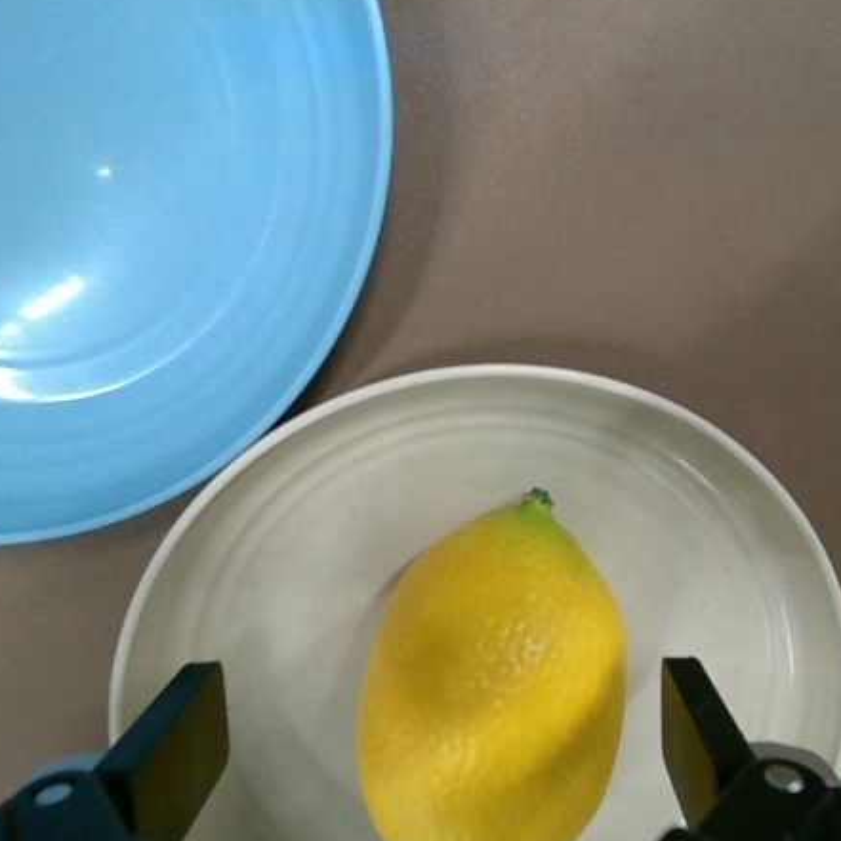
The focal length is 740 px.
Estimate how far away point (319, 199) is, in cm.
17.4
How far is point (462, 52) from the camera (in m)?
0.187
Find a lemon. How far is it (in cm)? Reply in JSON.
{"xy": [494, 687], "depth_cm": 15.2}
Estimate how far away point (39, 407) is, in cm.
18.2
